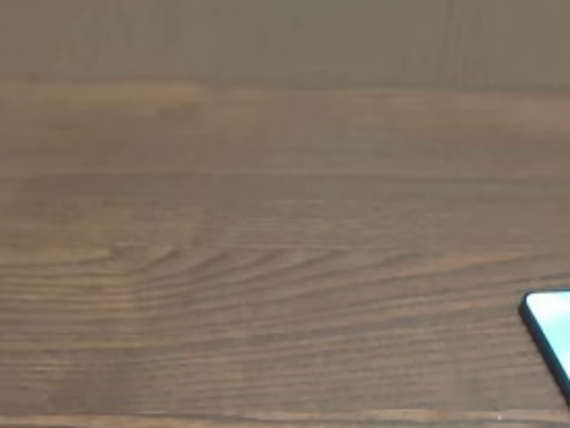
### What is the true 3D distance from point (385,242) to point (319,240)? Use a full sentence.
The direct distance between point (385,242) and point (319,240) works out to 41 mm.

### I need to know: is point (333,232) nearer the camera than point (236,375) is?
no

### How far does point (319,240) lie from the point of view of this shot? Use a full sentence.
The depth of point (319,240) is 415 mm.

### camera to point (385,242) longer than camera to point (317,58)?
no

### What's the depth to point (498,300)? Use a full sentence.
The camera depth at point (498,300) is 370 mm.

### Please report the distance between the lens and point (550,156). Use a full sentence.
The camera is separated from point (550,156) by 512 mm.

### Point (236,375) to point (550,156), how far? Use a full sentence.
Going straight from point (236,375) to point (550,156) covers 320 mm.

